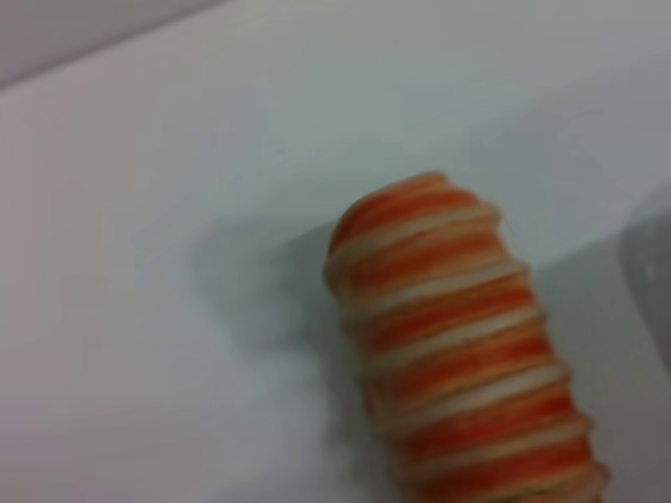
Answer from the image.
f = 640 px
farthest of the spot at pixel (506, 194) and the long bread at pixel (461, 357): The spot at pixel (506, 194)
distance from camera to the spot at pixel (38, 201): 26 cm
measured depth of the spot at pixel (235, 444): 22 cm
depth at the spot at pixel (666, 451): 21 cm
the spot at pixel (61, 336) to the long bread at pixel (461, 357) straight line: 15 cm
